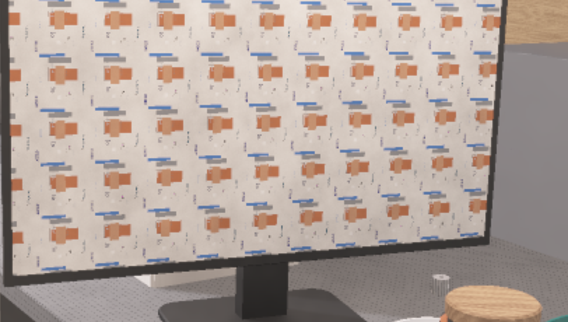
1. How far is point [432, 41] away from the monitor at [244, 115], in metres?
About 0.24 metres
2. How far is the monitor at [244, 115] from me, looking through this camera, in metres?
About 1.10 metres
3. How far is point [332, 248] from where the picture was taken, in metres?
About 1.17 metres
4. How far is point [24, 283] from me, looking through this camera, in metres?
About 1.05 metres
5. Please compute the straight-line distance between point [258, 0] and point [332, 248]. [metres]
About 0.30 metres
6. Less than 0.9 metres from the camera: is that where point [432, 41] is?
No
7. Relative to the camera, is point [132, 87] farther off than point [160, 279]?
No
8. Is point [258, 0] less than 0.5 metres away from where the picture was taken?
No
